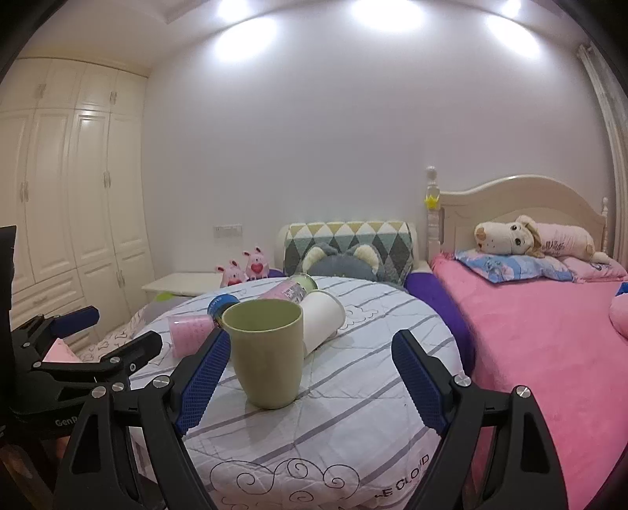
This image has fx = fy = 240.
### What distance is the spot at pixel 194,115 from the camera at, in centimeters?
about 141.6 centimeters

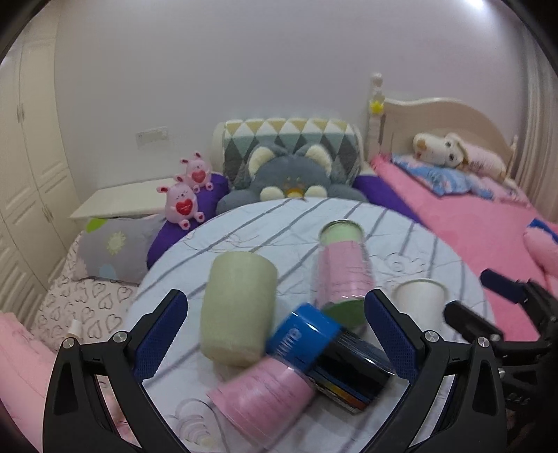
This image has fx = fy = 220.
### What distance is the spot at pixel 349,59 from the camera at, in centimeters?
about 81.6 centimeters

